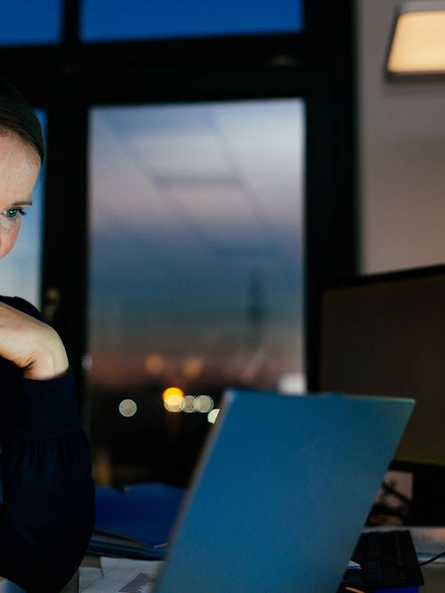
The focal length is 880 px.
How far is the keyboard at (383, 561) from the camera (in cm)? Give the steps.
Opposite edges: (342, 582), (424, 582)
Physical span ≈ 9.5 cm
Span in pixels = 424 - 342 = 82 px
Depth = focal length · physical span / span in pixels = 880 · 9.5 / 82 = 102.0 cm
